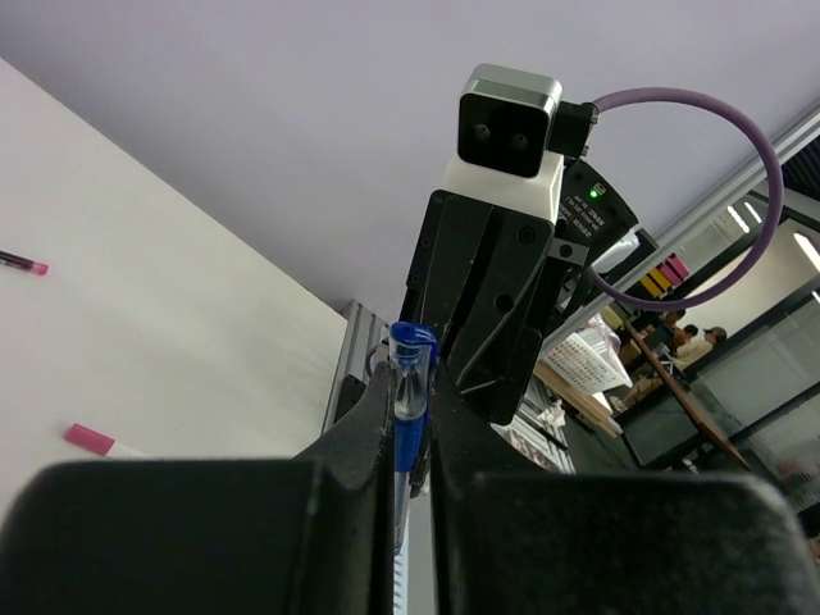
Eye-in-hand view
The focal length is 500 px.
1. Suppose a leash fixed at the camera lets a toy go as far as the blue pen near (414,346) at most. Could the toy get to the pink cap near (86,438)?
no
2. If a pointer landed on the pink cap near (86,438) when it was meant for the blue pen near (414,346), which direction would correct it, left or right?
right
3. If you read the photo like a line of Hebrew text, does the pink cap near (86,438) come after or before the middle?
after
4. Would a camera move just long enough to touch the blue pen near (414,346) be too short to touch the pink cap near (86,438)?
yes
